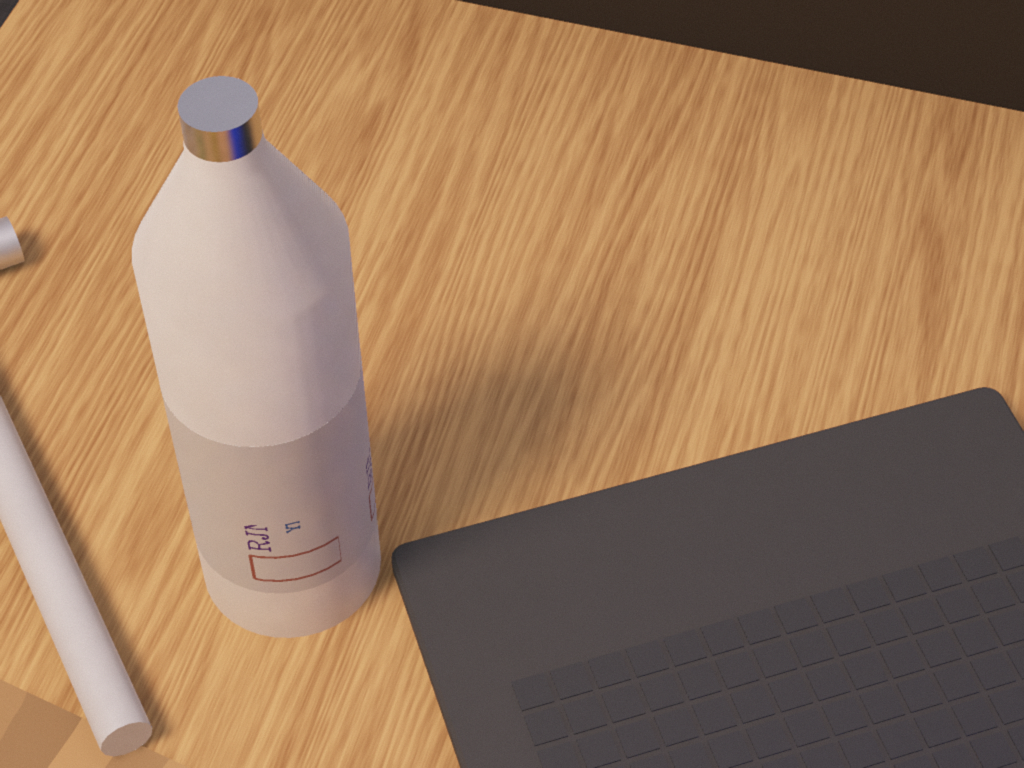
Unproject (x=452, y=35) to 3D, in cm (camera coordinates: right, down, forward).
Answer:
(-3.7, -21.6, 122.3)

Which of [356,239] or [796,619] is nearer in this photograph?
[796,619]

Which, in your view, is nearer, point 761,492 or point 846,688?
point 846,688

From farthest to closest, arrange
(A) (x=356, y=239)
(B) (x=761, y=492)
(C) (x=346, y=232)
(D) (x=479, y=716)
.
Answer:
(A) (x=356, y=239)
(B) (x=761, y=492)
(D) (x=479, y=716)
(C) (x=346, y=232)

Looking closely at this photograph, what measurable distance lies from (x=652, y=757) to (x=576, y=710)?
0.137ft

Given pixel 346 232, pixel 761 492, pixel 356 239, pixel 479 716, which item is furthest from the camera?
pixel 356 239

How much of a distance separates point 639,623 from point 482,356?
0.191 metres

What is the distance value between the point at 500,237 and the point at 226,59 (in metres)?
0.224

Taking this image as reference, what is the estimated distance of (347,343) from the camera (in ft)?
2.706

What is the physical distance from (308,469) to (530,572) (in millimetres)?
155

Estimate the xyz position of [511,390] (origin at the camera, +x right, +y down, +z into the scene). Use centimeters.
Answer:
(0.0, 0.3, 105.0)

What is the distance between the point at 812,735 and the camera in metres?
0.907

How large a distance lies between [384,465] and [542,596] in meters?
0.119

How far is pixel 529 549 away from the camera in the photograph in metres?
0.972

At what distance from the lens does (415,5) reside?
48.84 inches

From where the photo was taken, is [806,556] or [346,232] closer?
[346,232]

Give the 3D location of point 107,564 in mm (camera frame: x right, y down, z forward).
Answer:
(-201, 90, 982)

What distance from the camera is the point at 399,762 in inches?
35.98

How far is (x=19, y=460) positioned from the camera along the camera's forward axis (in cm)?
99.1

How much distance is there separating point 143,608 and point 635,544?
243 mm

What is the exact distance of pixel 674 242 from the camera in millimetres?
1115

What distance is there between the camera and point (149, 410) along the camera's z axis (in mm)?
1042

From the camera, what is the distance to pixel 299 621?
0.945 metres
